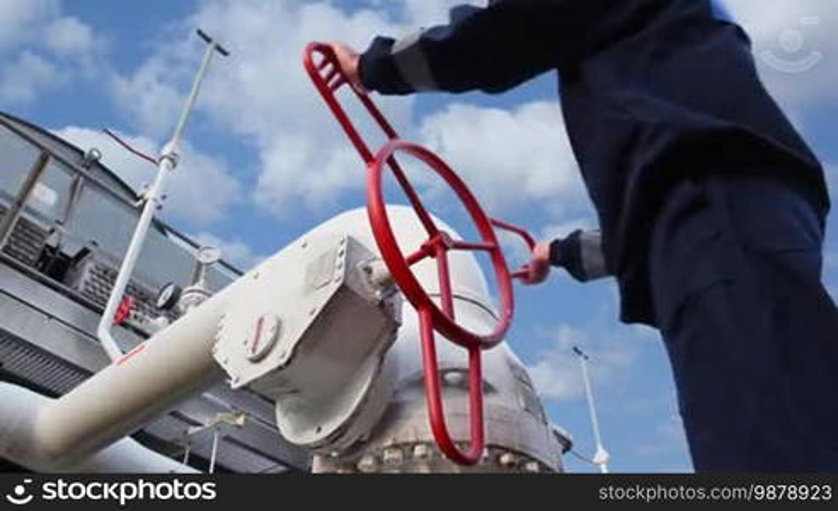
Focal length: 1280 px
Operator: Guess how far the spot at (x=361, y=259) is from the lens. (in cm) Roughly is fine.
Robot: Roughly 290 centimetres from the viewpoint.
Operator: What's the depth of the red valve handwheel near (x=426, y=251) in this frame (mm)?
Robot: Around 2788 millimetres.
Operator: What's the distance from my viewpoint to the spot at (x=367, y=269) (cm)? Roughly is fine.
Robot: Around 289 centimetres.
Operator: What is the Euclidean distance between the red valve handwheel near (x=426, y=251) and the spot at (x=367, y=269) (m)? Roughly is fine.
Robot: The distance is about 0.17 metres.
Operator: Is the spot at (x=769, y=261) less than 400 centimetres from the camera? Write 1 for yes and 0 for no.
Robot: 1
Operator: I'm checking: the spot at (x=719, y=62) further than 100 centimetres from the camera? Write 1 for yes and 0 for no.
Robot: 1
